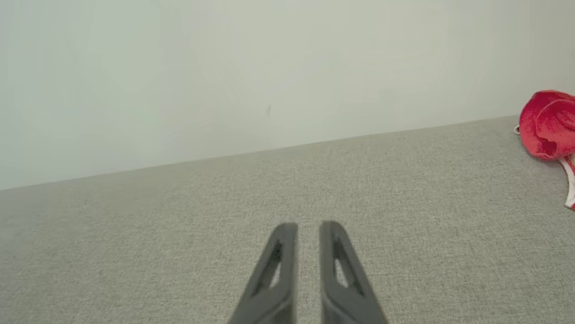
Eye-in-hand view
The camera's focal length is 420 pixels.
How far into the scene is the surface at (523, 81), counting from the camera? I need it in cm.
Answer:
About 58.6 cm from the camera.
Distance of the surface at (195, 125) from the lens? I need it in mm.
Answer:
About 685 mm.
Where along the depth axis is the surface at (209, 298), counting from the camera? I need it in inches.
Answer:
10.4 in.
